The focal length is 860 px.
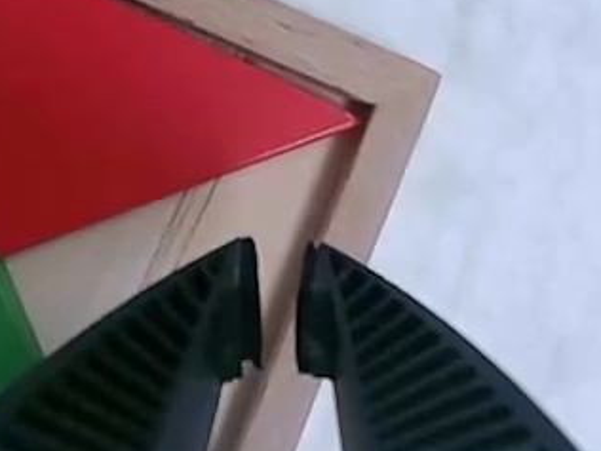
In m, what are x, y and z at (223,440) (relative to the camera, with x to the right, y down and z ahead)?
(-0.015, 0.041, 0.168)

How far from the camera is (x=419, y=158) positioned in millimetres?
169

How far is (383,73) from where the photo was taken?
15.9 cm

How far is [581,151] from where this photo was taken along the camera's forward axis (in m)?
0.17

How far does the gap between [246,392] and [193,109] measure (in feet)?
0.18

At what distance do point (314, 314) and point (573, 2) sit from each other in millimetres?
92

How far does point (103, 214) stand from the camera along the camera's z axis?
0.520 ft

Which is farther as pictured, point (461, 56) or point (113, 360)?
point (461, 56)

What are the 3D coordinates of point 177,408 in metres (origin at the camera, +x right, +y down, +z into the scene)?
(-0.014, 0.021, 0.103)

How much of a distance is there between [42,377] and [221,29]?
76mm

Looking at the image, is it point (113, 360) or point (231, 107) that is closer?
point (113, 360)

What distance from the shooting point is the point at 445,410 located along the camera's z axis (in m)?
0.10

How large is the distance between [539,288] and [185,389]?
0.09 m

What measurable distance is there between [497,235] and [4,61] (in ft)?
0.33

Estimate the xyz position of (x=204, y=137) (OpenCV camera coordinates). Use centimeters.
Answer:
(-1.8, -1.6, 15.9)

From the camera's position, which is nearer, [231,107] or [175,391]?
[175,391]

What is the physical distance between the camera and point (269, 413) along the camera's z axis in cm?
16.8

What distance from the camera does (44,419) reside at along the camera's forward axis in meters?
0.10

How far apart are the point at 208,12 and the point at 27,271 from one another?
2.29 inches

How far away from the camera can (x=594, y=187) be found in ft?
0.57

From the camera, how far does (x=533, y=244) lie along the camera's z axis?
0.17 metres
